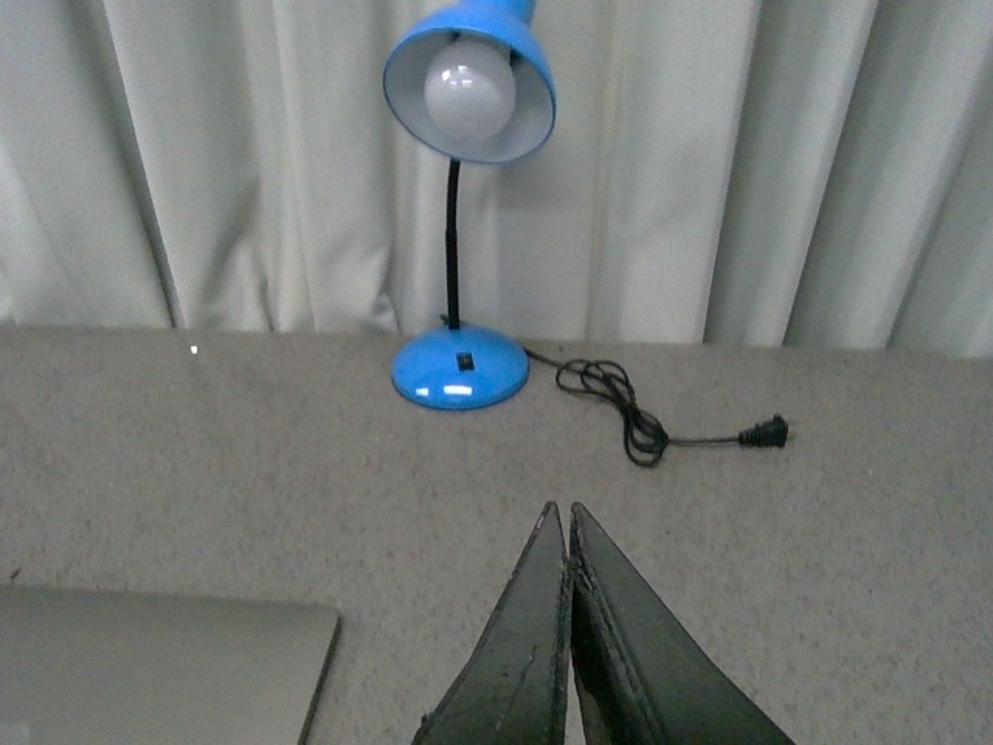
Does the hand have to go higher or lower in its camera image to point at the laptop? down
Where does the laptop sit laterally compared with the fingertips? left by 236 mm
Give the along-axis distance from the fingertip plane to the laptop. ~150 mm
